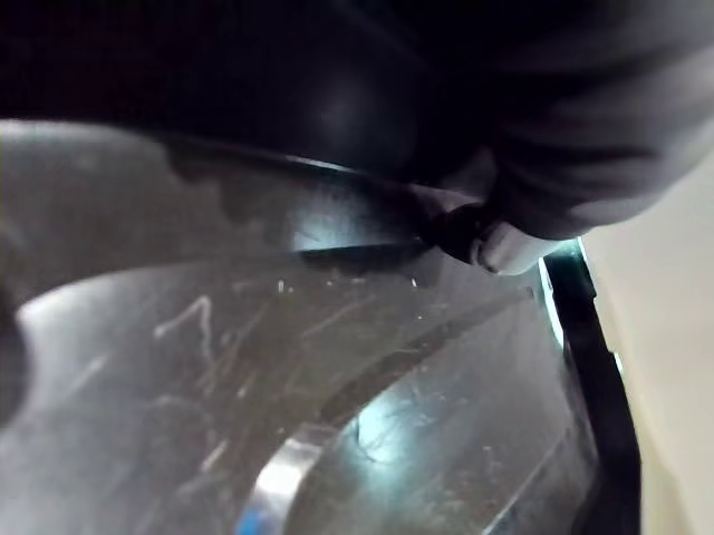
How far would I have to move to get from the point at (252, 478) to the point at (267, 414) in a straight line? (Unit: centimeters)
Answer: 1.2 cm
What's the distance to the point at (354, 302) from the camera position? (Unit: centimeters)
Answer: 10.1 cm
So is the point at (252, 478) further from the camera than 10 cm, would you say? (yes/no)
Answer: no
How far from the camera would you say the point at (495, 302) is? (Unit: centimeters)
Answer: 14.4 cm
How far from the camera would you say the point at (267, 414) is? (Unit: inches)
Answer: 2.6 in
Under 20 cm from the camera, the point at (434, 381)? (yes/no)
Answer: yes
